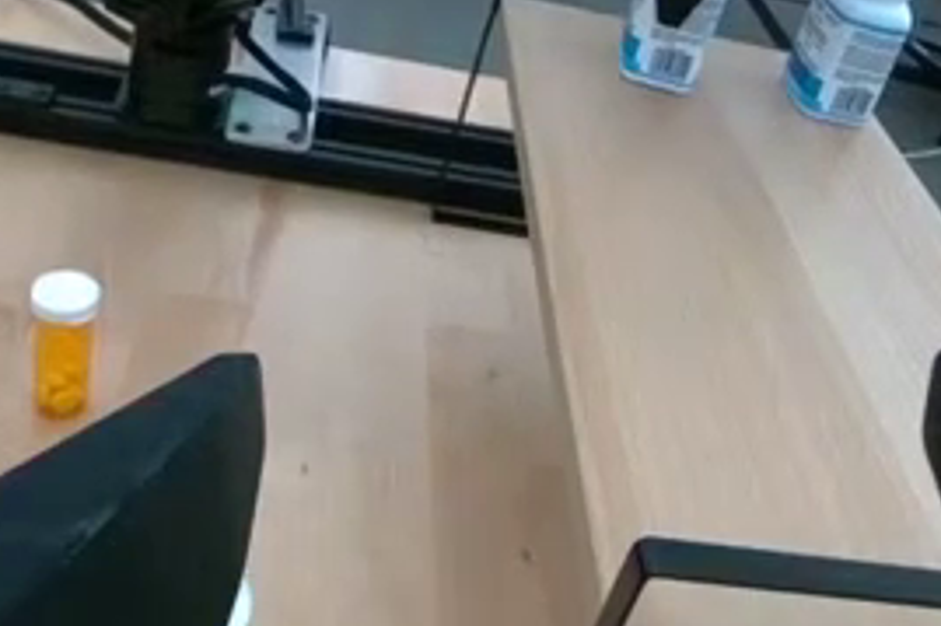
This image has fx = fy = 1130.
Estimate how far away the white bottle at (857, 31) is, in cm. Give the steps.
True size ≈ 4.8 cm
Edge pixels: (808, 10), (901, 51)
Apparent size = √((901 - 808)² + (51 - 10)²) = 102 px
Depth = focal length · true size / apparent size = 1130 · 4.8 / 102 = 53.2 cm
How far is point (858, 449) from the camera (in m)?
0.352
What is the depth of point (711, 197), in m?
0.468
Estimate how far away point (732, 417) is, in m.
0.350
